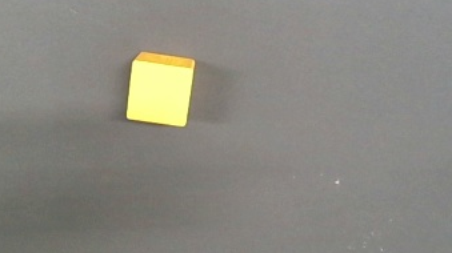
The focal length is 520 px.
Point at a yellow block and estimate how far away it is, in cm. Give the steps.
Position in the image: (160, 81)
Endpoints: (129, 84), (190, 93)
Size in pixels = sqrt((190 - 129)^2 + (93 - 84)^2) = 62 px
Real size: about 5.0 cm
Distance from the camera = focal length * real size / size in pixels = 520 * 5.0 / 62 = 41.9 cm
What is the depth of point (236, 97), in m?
0.474
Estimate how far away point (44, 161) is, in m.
0.490
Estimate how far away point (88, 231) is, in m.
0.508
